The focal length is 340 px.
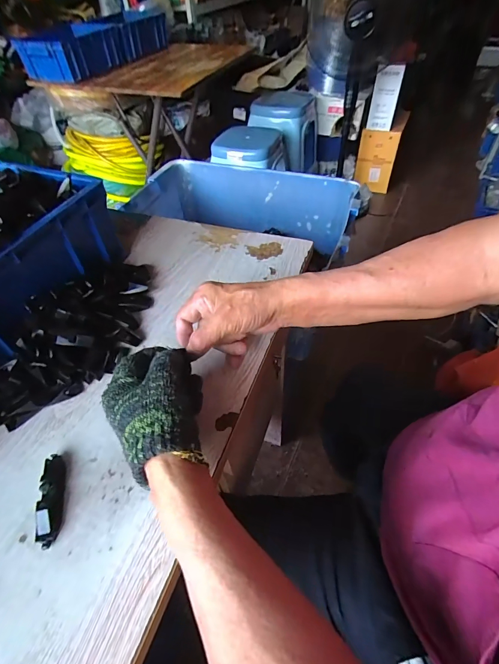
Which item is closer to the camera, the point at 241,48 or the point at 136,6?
the point at 241,48

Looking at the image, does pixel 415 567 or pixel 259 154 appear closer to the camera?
pixel 415 567

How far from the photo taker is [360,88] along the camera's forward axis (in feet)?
5.679

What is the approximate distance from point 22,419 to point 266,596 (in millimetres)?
314

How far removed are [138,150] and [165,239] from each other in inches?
54.04

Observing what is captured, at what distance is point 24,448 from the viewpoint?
0.352 metres

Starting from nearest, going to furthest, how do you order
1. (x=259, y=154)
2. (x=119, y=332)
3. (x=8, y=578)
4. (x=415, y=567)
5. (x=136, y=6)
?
(x=8, y=578) < (x=415, y=567) < (x=119, y=332) < (x=259, y=154) < (x=136, y=6)

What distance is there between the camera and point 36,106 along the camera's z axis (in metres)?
2.131

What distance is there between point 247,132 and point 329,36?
1.602 feet

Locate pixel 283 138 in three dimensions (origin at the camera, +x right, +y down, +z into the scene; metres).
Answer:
(0.174, -0.988, 1.739)

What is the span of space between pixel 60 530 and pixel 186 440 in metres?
0.153

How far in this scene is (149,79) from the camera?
131.9cm

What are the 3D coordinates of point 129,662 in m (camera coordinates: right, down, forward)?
(-0.088, 0.244, 0.242)

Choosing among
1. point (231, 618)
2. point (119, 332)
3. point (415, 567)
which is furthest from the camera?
point (119, 332)

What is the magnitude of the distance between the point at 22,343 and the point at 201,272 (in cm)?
25.8

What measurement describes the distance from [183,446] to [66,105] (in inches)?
73.55

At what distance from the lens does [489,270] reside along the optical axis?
32.0 centimetres

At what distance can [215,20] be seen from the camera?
195.1cm

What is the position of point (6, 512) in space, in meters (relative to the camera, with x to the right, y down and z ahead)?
(-0.231, 0.171, 0.312)

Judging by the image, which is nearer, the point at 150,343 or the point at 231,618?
the point at 231,618

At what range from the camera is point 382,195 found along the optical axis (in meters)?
2.211

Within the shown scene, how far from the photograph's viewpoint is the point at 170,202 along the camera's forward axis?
0.913m

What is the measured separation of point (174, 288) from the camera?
1.655 ft
